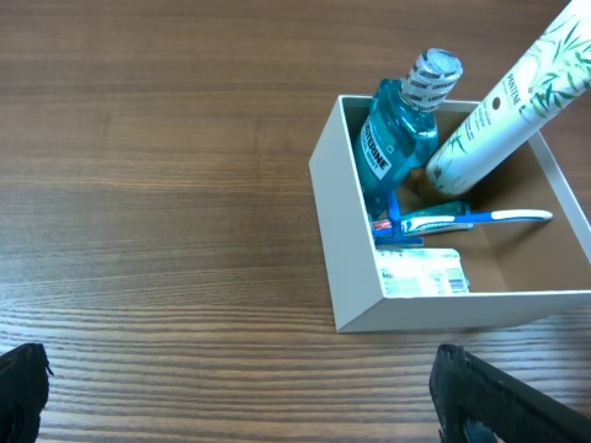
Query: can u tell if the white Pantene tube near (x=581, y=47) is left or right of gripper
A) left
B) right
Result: B
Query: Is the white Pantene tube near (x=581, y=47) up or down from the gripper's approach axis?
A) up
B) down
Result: A
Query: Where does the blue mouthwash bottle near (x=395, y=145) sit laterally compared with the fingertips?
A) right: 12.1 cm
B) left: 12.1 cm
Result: A
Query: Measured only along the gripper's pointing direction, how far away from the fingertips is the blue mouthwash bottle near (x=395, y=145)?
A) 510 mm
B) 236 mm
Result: B
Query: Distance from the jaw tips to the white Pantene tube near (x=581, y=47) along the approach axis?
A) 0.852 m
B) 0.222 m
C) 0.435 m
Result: B
